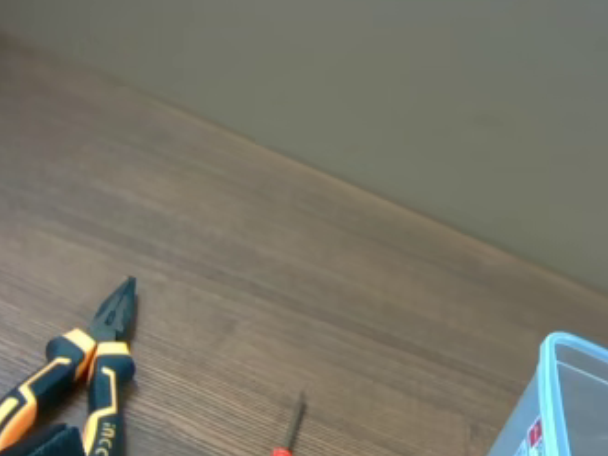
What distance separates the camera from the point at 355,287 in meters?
0.464

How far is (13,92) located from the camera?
1.834 ft

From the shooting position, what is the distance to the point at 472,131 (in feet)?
1.915

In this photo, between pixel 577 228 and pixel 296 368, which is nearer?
pixel 296 368

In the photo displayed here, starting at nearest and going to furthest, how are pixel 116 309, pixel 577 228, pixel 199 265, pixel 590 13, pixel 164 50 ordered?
pixel 116 309 → pixel 199 265 → pixel 590 13 → pixel 577 228 → pixel 164 50

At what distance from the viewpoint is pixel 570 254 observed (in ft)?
1.990

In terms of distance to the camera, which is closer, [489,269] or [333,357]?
[333,357]

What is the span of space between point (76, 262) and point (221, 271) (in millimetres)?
93

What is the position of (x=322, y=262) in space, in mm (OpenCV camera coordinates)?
(16, 28, 480)

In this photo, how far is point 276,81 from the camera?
0.617 metres

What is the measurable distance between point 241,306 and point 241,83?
0.994 ft

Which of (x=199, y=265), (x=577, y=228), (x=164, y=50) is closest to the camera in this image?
(x=199, y=265)

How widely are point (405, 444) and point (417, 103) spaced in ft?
1.170

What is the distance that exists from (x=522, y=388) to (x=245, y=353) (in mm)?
207

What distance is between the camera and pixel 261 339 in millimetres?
378

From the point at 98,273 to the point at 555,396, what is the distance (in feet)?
0.908

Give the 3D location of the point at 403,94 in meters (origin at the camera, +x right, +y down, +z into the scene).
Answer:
(0.099, -0.132, 0.588)

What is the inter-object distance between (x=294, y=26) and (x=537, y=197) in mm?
297

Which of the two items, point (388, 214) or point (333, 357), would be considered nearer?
point (333, 357)

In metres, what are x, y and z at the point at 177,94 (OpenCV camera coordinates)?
(-0.131, -0.140, 0.652)

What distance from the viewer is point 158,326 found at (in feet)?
1.182

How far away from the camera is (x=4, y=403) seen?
0.261 metres

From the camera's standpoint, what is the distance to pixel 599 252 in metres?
0.597
